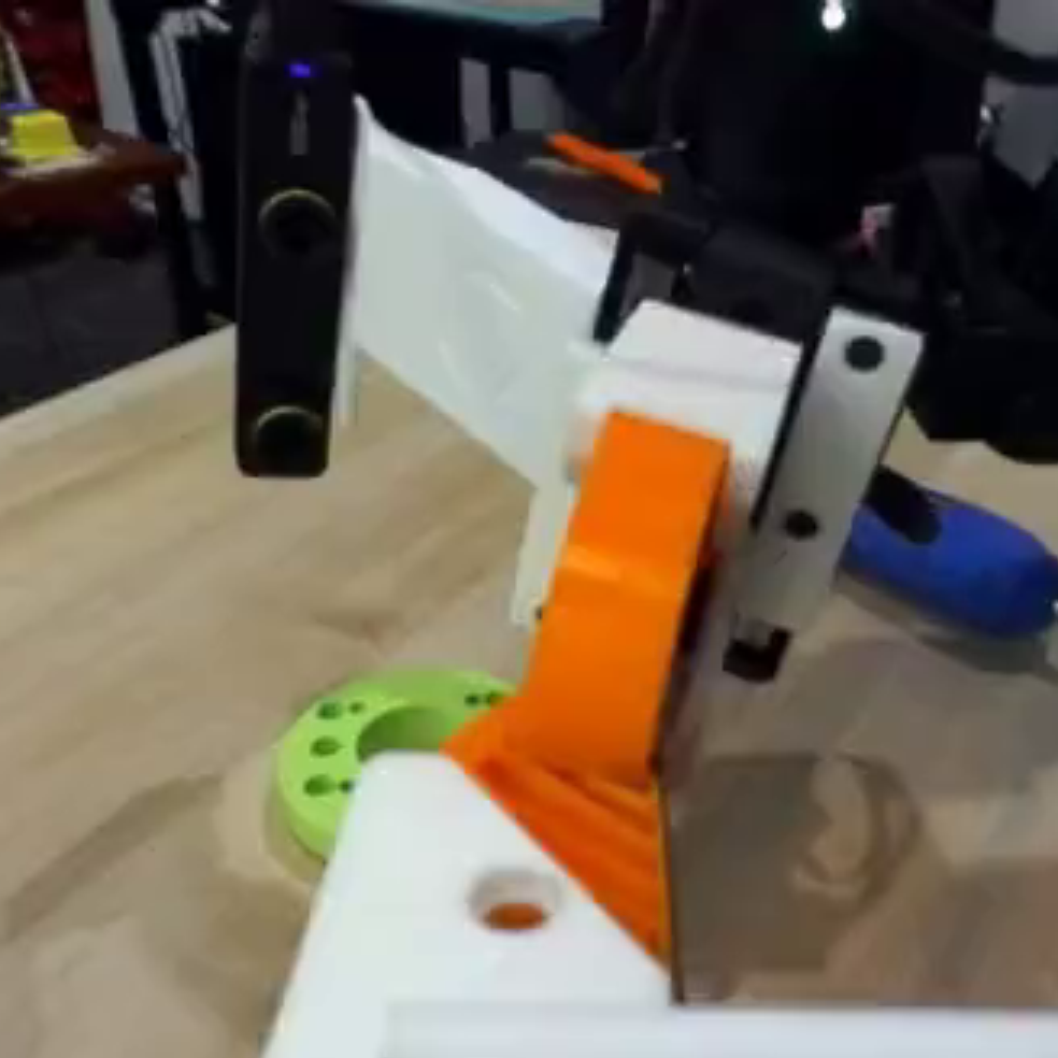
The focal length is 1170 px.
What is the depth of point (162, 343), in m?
2.881
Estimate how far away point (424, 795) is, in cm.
12.2
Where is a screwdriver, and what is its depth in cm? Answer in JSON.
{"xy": [975, 575], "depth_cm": 46.4}
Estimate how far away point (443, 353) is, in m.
0.290
